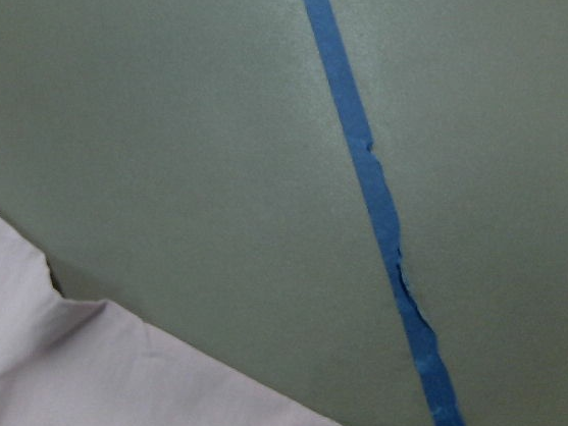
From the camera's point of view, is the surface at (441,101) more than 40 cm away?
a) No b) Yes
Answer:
a
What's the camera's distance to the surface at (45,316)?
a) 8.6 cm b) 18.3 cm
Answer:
b
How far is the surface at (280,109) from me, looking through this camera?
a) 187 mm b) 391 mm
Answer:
a
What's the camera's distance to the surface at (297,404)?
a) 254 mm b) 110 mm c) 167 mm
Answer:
c
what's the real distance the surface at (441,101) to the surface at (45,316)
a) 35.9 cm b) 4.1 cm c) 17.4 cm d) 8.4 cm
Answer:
c
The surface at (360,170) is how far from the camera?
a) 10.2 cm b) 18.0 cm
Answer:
b
